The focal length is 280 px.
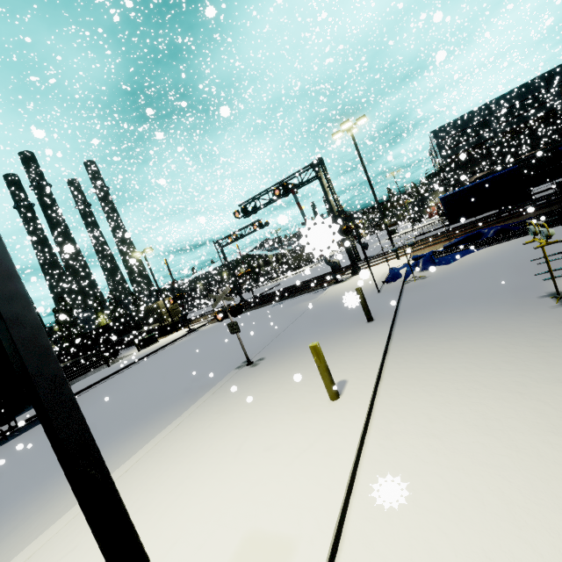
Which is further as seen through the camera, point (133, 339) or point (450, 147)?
point (450, 147)

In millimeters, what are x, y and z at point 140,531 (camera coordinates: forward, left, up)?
(4062, 2025, -3625)

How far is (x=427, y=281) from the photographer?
1191 centimetres

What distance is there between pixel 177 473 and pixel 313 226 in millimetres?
5846

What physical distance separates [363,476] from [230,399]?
14.9 ft

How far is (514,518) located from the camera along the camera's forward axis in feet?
8.56

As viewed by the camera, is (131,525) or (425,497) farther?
(425,497)

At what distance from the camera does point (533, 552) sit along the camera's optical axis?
7.60 ft

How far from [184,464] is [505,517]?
16.2ft

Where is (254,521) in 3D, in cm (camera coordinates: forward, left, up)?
(349, 33, -298)

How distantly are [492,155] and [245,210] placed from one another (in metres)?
49.1

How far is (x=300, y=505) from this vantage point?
3447 mm

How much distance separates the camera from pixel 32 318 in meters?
1.95

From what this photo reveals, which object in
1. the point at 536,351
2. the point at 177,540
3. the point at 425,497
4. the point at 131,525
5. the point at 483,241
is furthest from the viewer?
the point at 483,241

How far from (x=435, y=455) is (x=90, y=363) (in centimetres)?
3404

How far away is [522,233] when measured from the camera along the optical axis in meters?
13.1

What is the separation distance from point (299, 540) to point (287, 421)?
2355 mm

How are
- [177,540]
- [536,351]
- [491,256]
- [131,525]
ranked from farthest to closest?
[491,256] > [536,351] > [177,540] > [131,525]

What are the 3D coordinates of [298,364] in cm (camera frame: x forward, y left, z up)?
(799, -49, -238)

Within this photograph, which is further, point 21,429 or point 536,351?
point 21,429

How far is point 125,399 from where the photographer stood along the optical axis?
13.0 meters

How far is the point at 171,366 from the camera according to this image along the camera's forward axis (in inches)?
631

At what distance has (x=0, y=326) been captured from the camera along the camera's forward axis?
1860 millimetres
